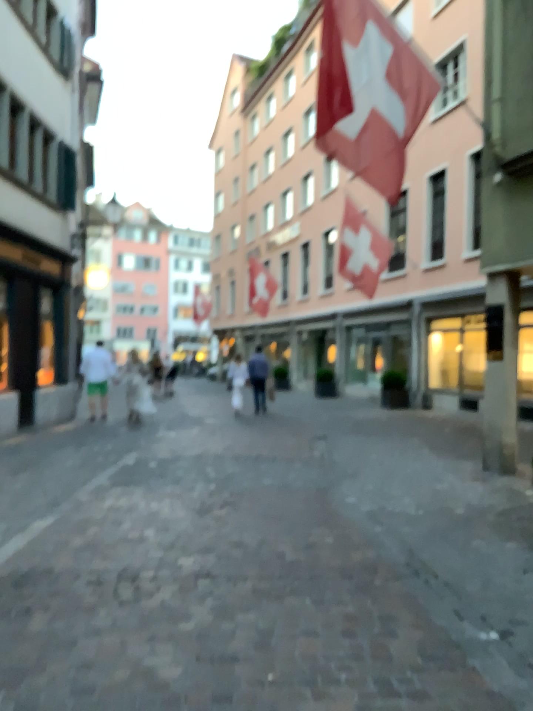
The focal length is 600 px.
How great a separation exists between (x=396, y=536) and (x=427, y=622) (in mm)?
1454

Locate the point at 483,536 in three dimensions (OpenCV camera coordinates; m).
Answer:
(1.66, 1.43, 4.58)

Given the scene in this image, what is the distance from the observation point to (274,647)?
8.95ft

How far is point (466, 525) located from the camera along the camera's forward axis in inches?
191

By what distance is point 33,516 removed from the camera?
473 cm

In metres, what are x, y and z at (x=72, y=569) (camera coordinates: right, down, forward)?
(-1.18, 1.36, 3.68)

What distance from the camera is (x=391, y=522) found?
488cm

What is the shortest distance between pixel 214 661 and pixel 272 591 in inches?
32.8

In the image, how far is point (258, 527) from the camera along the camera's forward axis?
182 inches

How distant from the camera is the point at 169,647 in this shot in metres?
2.71

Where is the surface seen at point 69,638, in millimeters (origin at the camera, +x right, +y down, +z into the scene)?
(-908, 1348, 2789)

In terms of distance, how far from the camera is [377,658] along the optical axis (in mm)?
2686

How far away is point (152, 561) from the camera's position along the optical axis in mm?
3822

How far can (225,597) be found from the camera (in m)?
3.28
